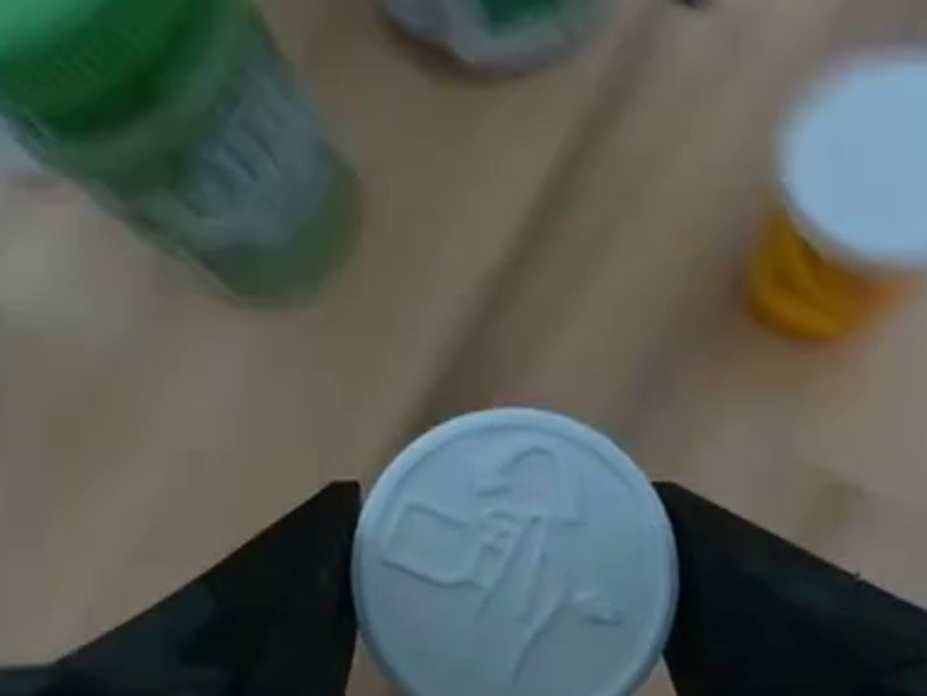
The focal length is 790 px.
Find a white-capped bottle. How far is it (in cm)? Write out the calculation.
Position in the image: (514, 575)
Endpoints: (351, 574), (677, 574)
Size in pixels = 677 − 351 = 326 px
Actual size ≈ 3.7 cm
Depth = focal length × actual size / size in pixels = 790 × 3.7 / 326 = 9.0 cm
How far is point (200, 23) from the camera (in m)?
0.12
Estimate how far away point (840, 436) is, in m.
0.21
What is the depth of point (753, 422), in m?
0.21
